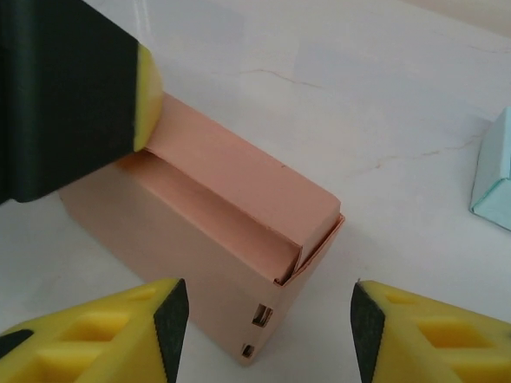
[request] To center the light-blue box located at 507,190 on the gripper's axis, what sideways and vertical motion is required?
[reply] right: 17.0 cm / down: 4.5 cm
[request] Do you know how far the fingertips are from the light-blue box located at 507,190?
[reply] ~22.7 cm
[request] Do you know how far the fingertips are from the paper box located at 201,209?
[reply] ~4.6 cm
